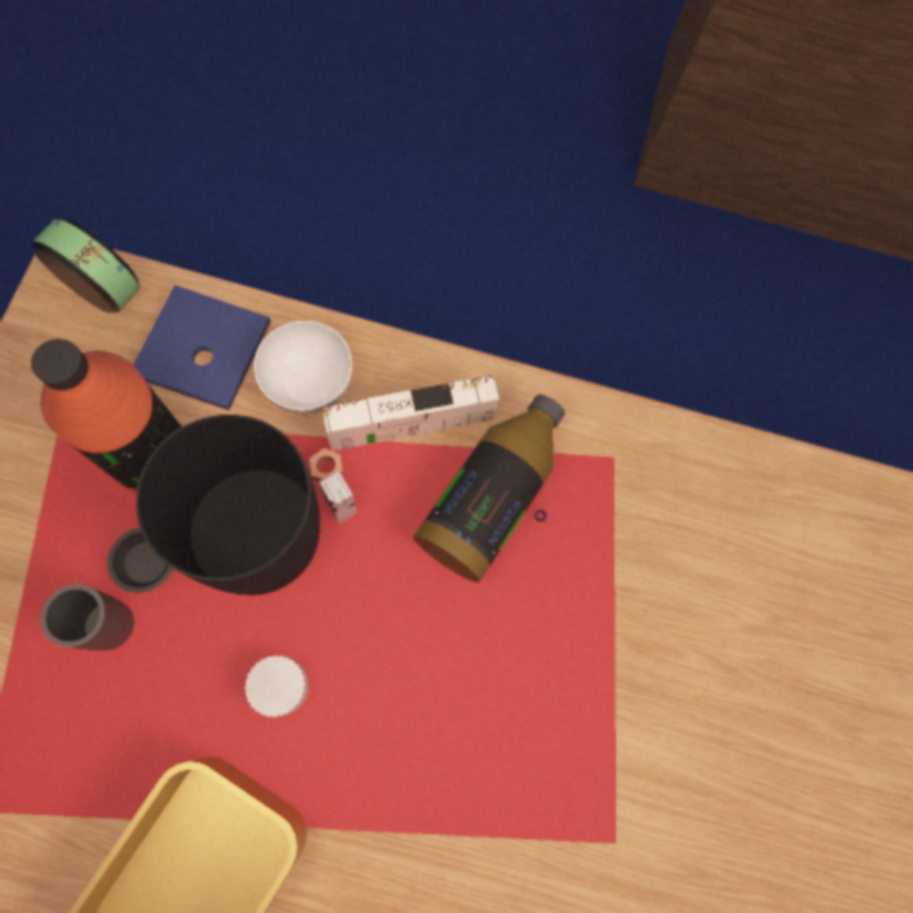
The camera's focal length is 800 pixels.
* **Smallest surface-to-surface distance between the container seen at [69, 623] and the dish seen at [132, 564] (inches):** 0.3
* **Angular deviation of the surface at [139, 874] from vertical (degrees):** 90
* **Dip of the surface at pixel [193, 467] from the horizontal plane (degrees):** 87
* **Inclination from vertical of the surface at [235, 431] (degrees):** 1
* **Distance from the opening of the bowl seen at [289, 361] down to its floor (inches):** 1.4
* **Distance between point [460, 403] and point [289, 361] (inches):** 6.6
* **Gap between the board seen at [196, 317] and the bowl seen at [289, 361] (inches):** 0.7
